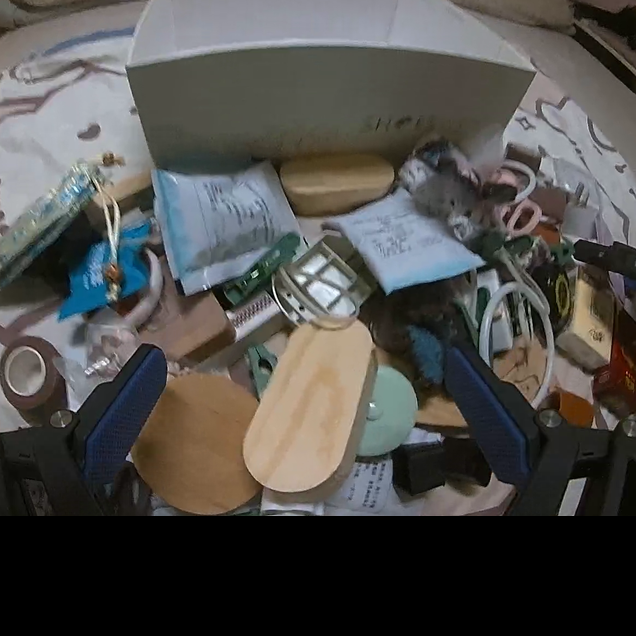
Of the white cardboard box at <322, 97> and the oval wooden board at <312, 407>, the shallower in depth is the oval wooden board.
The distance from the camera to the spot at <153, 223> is 0.196 meters.
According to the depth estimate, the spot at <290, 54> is 0.161 meters from the camera.
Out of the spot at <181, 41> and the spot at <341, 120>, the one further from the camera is the spot at <181, 41>.
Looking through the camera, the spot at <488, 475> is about 0.139 meters away.
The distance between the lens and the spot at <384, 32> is 0.398 meters.
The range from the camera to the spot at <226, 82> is 0.166 meters.
